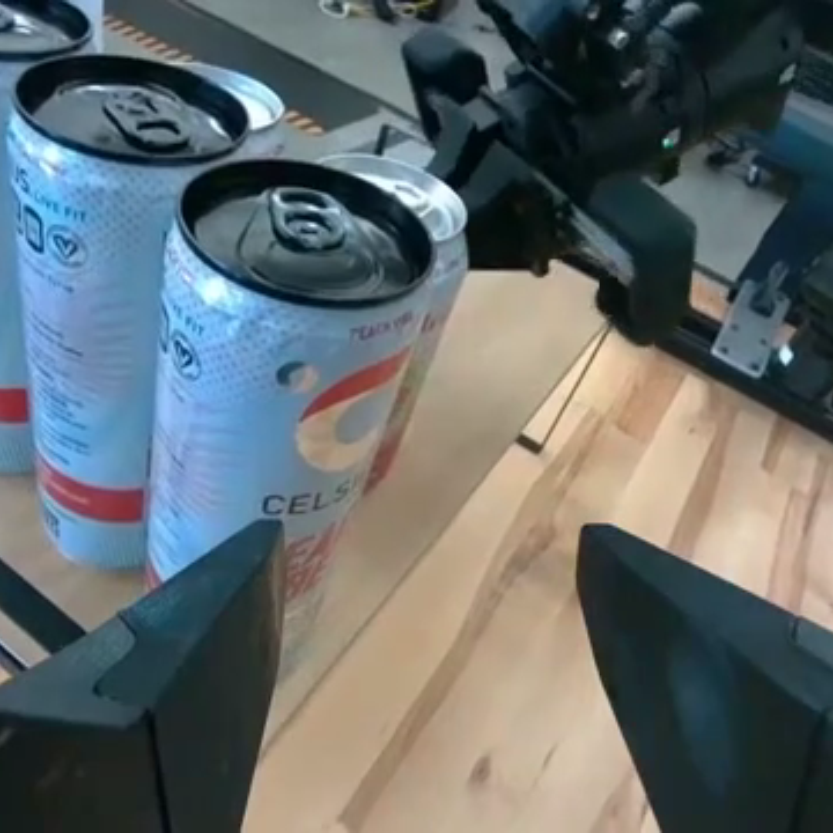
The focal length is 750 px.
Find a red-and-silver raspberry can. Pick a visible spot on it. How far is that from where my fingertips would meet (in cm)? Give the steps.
Where the fingertips would meet: at (434, 555), depth ≈ 11.0 cm
Red-and-silver raspberry can: at (299, 246), depth ≈ 15.2 cm
Ahead = object depth - fingertip depth = 15.2 - 11.0 = 4.2 cm
Right of the fingertips ≈ -2.3 cm
Down from the fingertips ≈ -5.5 cm
Distance = sqrt(ahead^2 + right^2 + down^2) = sqrt(4.2^2 + (-2.3)^2 + (-5.5)^2) = 7.3 cm
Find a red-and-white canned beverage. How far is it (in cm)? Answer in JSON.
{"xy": [123, 123], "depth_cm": 16.9}
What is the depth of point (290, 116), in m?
2.919
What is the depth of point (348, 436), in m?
0.167
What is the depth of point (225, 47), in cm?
324.0
